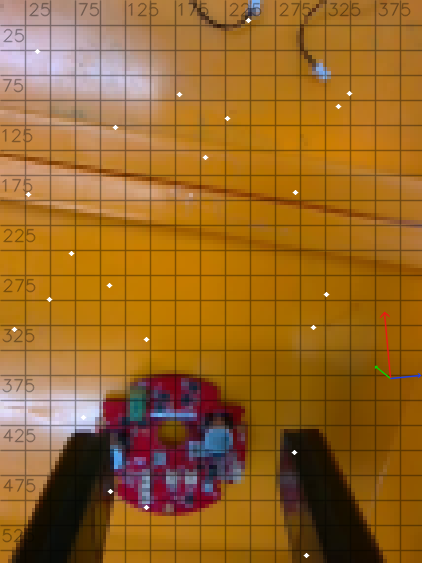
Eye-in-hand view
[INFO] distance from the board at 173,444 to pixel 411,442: 15 centimeters
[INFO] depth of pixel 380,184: 13 centimeters
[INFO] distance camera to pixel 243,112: 18 centimeters
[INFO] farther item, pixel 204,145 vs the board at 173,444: The board at 173,444
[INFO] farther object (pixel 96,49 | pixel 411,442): Pixel 411,442
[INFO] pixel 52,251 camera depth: 20 centimeters
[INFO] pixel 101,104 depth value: 18 centimeters
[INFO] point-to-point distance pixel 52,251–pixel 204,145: 11 centimeters
